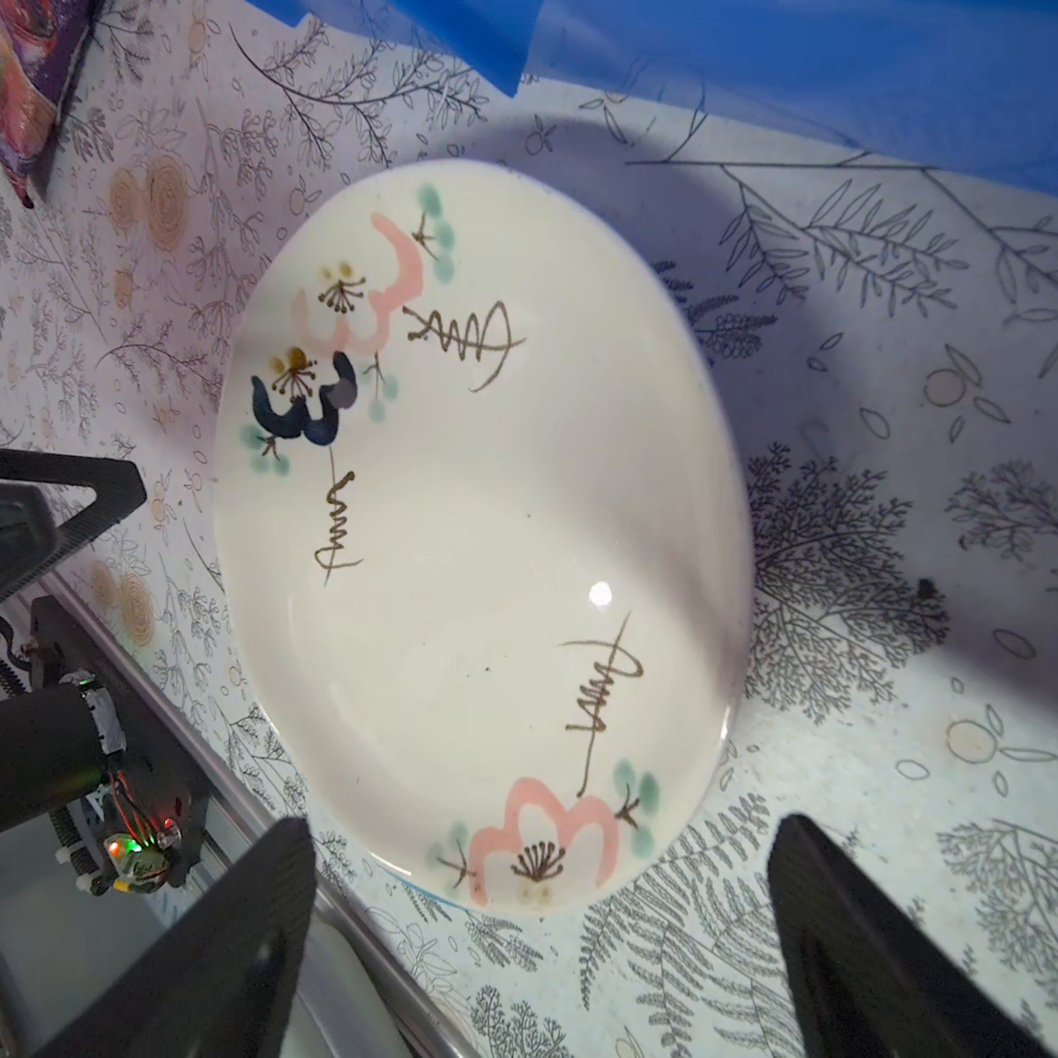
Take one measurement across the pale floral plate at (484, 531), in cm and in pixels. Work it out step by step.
True size ≈ 18.7 cm
Edge pixels: (405, 167), (562, 905)
Size in pixels = √((562 - 405)² + (905 - 167)²) = 755 px
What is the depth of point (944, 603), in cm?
13.0
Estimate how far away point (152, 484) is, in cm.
31.1
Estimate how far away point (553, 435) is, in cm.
15.6
